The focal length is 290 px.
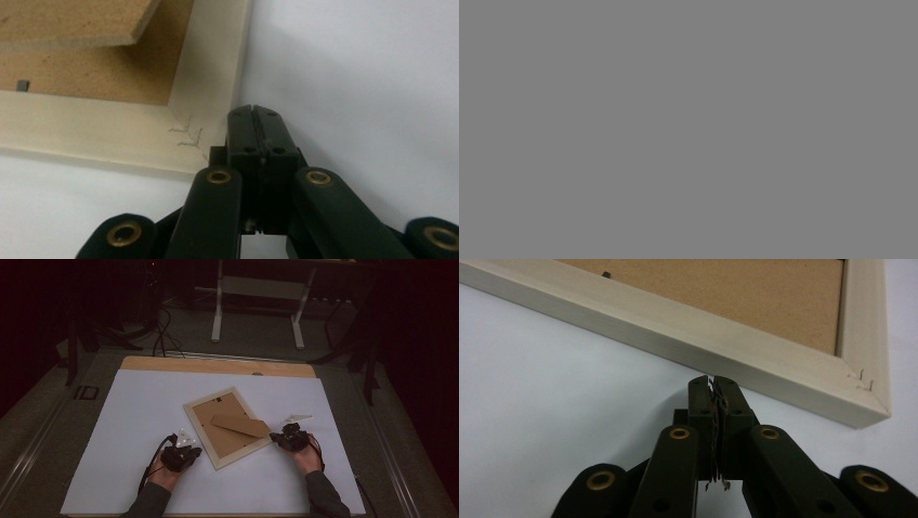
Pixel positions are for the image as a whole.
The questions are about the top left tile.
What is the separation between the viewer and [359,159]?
0.419 ft

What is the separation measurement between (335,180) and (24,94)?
6.25 inches

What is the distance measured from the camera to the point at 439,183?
0.121 meters

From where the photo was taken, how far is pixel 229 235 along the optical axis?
0.179ft

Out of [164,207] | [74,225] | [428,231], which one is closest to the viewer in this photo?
[428,231]

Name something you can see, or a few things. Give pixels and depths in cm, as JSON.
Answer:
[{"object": "backing board", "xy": [61, 78], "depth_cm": 14.9}, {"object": "white sheet", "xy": [373, 58], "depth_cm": 14.2}]

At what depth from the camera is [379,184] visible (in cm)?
12.4

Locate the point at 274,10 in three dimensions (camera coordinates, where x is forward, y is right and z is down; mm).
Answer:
(157, 24, -65)

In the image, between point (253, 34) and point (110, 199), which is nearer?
point (110, 199)

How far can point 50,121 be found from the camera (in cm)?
14.1

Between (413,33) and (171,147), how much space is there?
13.1cm

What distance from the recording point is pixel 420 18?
14.8 cm

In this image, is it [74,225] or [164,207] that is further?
[74,225]

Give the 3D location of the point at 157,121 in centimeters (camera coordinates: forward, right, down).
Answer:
(12.8, -3.2, -0.4)

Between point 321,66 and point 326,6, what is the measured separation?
38 millimetres

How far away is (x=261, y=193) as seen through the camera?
7.9 cm

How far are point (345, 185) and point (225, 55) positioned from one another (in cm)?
9.1

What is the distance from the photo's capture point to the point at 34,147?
0.451 ft
